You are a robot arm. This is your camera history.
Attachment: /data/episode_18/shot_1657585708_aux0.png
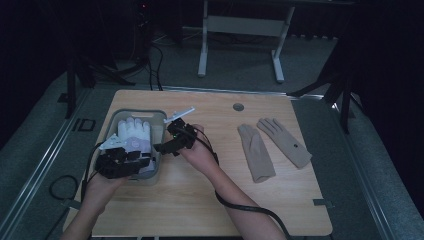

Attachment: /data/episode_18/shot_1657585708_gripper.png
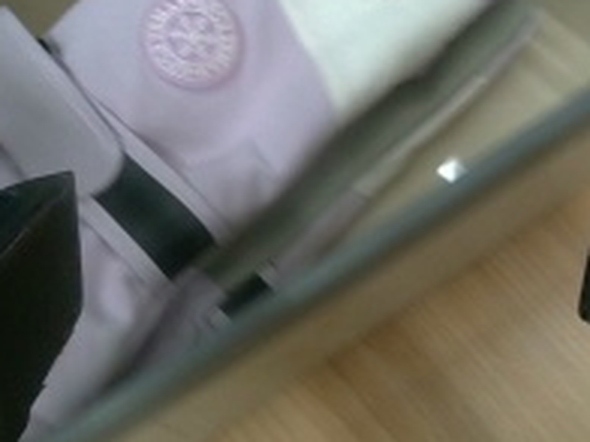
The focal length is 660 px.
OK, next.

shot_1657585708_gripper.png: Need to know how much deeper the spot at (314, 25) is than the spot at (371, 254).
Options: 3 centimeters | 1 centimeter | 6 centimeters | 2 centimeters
6 centimeters
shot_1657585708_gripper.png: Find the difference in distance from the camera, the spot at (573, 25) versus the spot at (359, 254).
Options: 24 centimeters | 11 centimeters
11 centimeters
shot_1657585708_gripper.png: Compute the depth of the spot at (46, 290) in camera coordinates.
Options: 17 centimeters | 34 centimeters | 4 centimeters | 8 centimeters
8 centimeters
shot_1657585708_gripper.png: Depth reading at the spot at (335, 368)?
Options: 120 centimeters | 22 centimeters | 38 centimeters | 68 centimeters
22 centimeters
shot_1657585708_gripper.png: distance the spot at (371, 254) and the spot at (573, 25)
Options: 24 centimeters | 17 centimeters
17 centimeters
